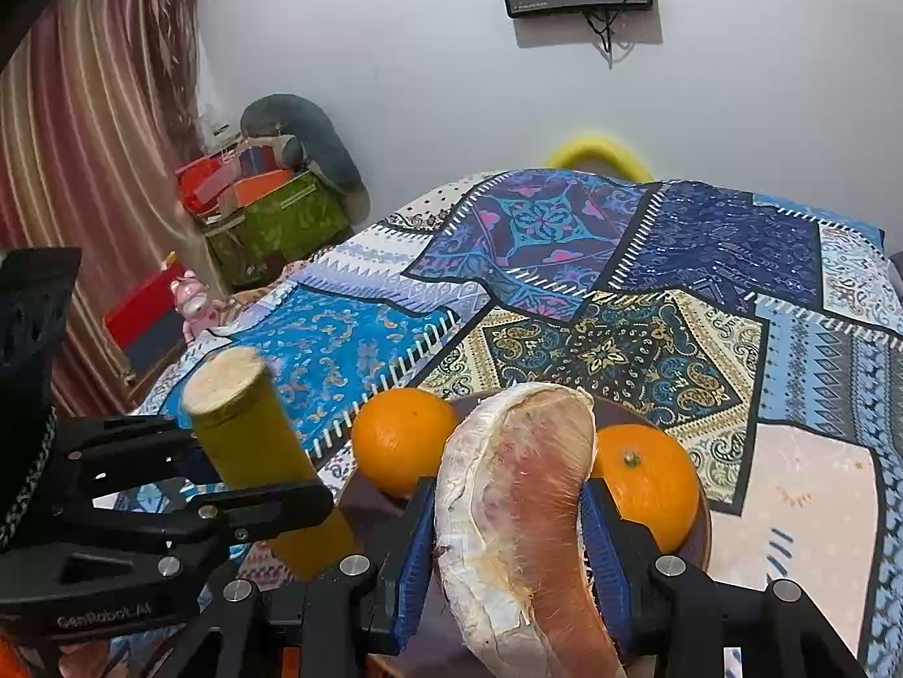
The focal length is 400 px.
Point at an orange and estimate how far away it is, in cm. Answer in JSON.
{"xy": [402, 429], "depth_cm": 19.8}
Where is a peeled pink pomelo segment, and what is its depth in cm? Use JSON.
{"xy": [518, 459], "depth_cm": 11.1}
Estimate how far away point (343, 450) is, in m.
0.252
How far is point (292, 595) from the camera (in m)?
0.069
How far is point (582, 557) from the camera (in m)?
0.108
